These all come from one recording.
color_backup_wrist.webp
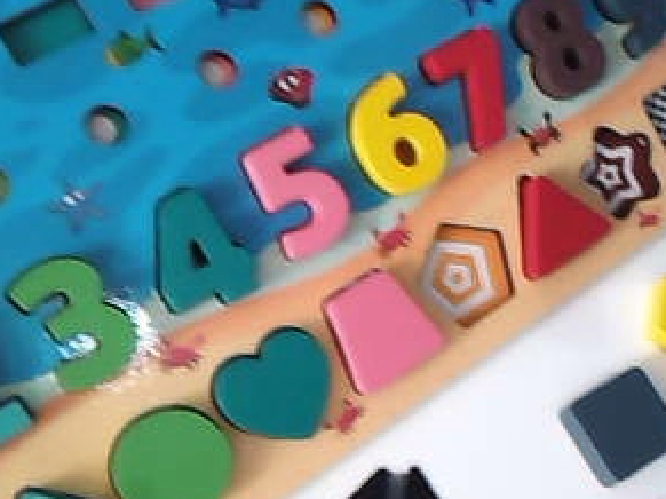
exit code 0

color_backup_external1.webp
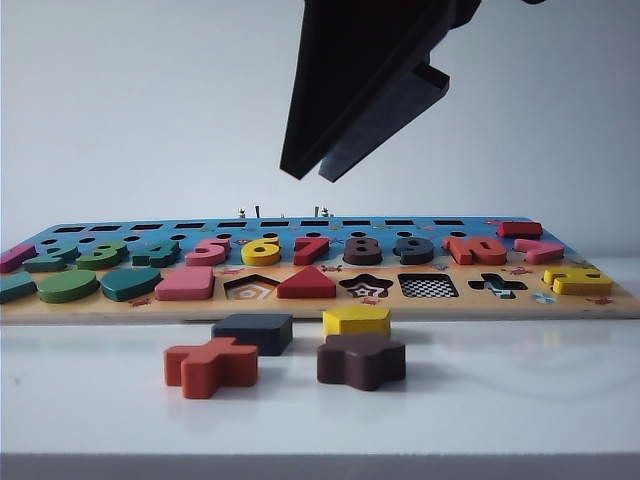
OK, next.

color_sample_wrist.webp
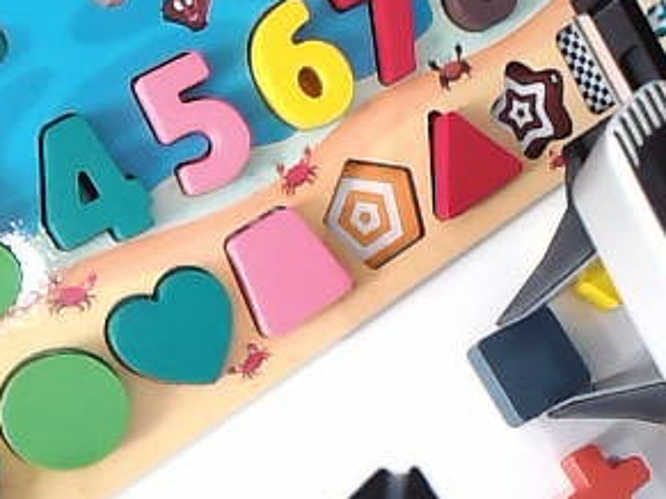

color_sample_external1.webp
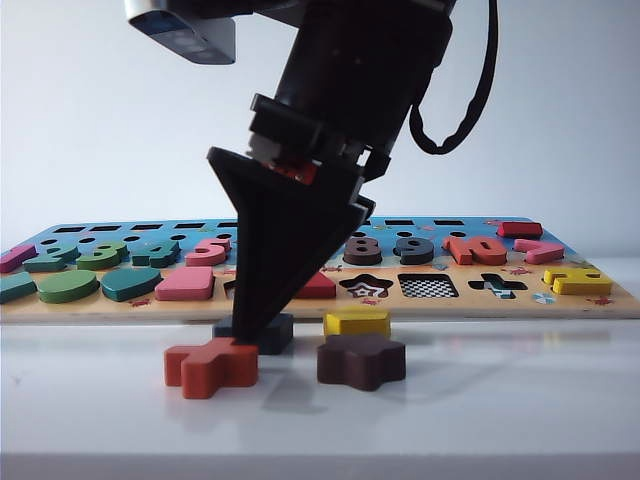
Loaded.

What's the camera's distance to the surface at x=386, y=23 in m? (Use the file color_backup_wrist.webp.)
The surface at x=386, y=23 has a depth from the camera of 0.361 meters.
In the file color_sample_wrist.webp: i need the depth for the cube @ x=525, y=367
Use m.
The cube @ x=525, y=367 lies at roughly 0.346 meters from the camera.
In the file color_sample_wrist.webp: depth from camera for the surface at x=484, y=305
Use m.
Looking through the camera, the surface at x=484, y=305 is about 0.362 meters away.
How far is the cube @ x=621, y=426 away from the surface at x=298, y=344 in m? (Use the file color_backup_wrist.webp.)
The vector from the cube @ x=621, y=426 to the surface at x=298, y=344 has a length of 0.115 meters.
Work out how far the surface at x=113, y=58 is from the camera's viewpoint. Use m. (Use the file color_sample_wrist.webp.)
From the lens, the surface at x=113, y=58 is about 0.323 meters away.
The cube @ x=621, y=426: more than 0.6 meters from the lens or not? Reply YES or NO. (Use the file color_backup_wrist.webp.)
NO.
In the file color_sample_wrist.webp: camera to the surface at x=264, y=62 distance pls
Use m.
The distance between the camera and the surface at x=264, y=62 comes out to 0.333 meters.
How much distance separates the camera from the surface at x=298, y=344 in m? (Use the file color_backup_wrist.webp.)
The depth at the surface at x=298, y=344 is 0.330 meters.
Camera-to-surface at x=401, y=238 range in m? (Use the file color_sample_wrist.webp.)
From where the picture was taken, the surface at x=401, y=238 is about 0.356 meters away.
